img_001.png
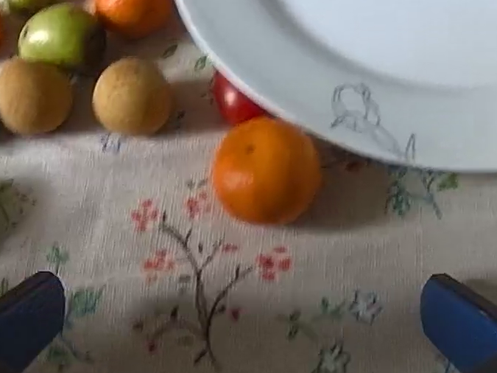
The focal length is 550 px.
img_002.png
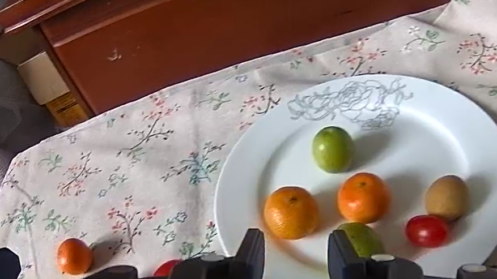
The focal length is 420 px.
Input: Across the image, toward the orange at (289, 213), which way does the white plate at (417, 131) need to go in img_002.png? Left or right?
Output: left
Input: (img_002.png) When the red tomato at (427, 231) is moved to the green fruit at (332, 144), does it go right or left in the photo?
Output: left
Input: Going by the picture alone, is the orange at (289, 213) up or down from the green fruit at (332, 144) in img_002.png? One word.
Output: down
